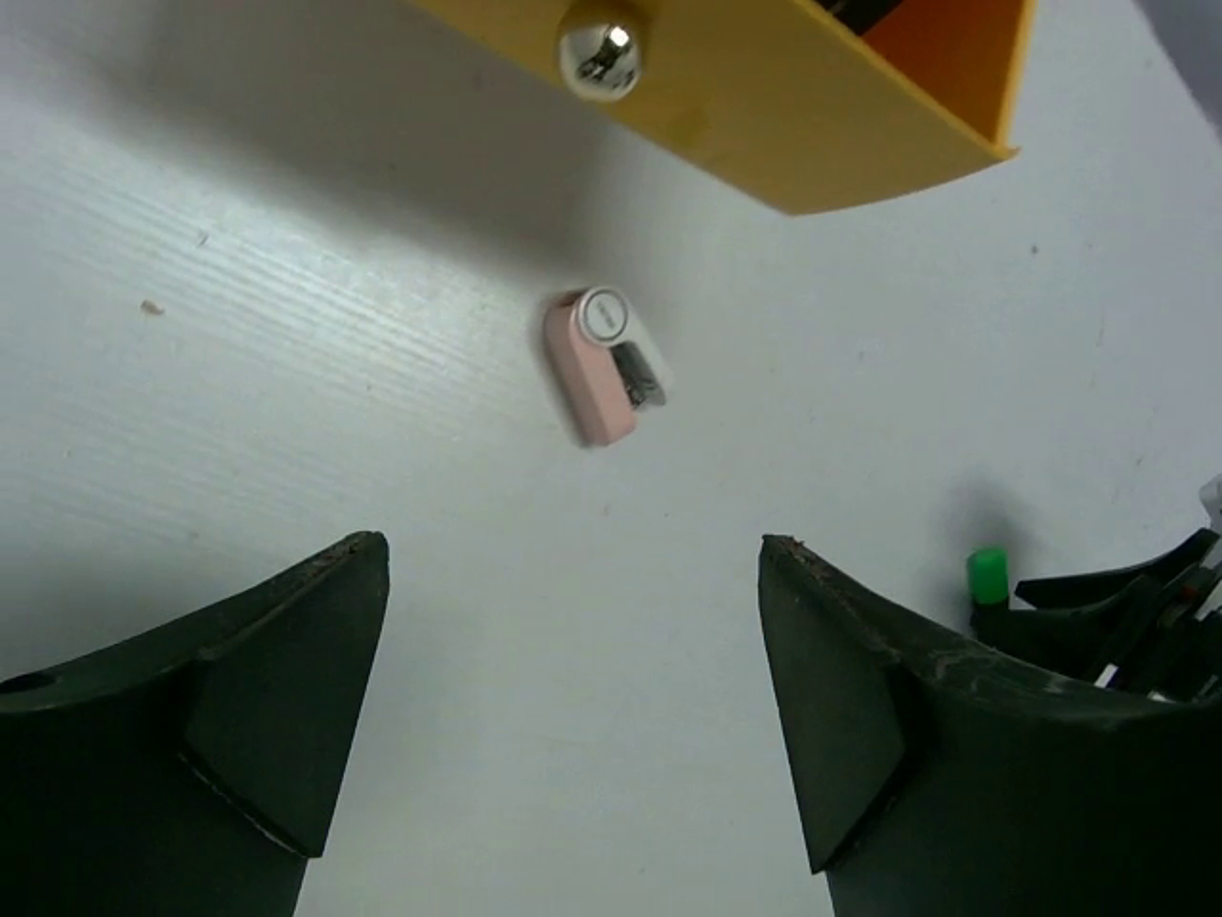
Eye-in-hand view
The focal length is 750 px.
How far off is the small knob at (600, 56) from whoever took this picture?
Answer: 174 mm
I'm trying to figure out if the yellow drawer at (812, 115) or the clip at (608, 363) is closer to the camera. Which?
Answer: the yellow drawer
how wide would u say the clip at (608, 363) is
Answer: 43 mm
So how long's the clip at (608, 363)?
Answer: 61 mm
